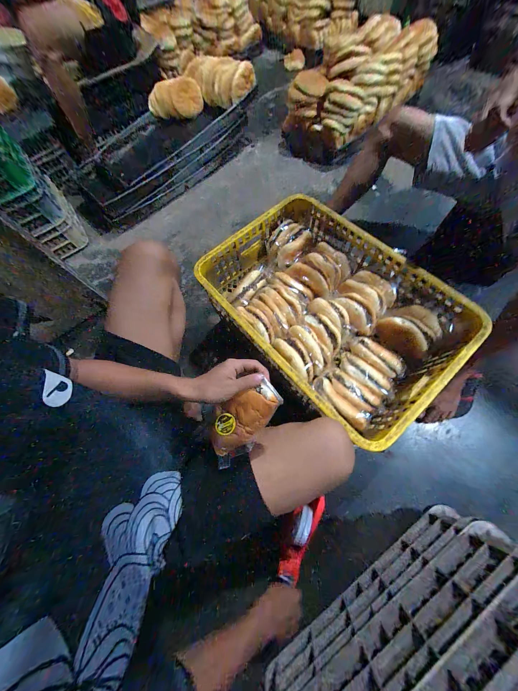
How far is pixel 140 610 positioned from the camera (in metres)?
0.261

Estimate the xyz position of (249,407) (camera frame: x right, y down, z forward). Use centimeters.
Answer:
(-1.4, 9.0, 32.7)

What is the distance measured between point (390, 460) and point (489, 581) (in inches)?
12.15

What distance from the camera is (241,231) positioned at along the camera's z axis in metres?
0.658

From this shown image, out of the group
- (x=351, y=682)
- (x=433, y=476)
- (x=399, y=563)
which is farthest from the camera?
(x=433, y=476)

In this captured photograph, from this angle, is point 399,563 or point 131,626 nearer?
point 131,626

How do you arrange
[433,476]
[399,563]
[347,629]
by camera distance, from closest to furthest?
[347,629]
[399,563]
[433,476]

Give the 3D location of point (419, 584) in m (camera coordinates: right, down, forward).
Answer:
(0.333, 0.497, 0.467)

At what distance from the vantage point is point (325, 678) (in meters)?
0.423

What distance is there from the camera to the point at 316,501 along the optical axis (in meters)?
0.568

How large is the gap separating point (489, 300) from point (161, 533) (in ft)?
3.412

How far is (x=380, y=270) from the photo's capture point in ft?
2.092

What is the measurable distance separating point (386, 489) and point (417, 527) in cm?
9.9

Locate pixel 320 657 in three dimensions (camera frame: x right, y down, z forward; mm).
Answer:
(128, 642, 463)

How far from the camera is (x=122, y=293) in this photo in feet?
1.499

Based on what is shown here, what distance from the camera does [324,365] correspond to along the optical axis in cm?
57.0

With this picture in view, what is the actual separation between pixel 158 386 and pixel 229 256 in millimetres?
503

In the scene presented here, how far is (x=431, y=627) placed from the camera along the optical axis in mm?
386

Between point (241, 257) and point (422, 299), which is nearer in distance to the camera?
point (422, 299)

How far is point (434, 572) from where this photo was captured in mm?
470

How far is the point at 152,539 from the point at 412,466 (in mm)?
720

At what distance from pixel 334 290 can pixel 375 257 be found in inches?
5.43
